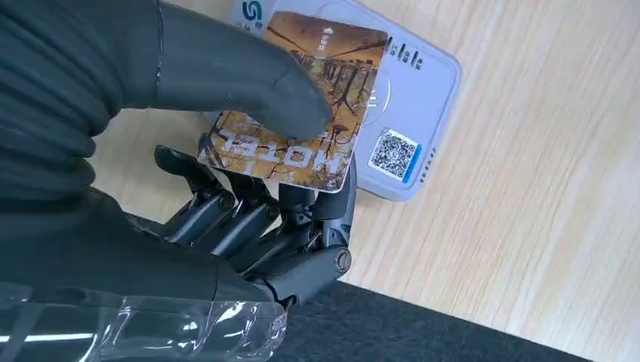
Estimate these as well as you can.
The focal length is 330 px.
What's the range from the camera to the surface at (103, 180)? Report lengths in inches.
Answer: ~6.8 inches.
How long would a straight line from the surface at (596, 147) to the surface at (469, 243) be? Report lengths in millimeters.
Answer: ~124 millimeters.
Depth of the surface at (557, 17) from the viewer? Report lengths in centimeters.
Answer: ~22.0 centimeters.
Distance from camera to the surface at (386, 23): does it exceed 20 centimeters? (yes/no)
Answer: No.
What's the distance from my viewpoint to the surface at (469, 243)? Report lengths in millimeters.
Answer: ~225 millimeters.
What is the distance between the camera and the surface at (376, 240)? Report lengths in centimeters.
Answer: ~20.7 centimeters.
